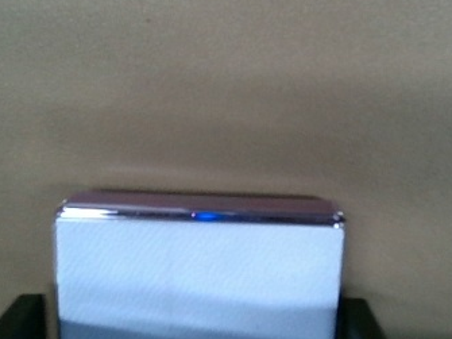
The distance separating the phone at (200, 316) from the fingertips is 29 millimetres.
